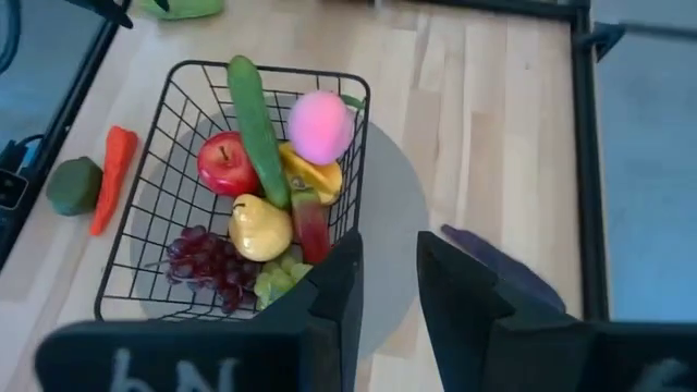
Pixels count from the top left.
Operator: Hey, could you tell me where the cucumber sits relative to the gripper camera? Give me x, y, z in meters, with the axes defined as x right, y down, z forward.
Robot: [-0.097, -0.075, 0.374]
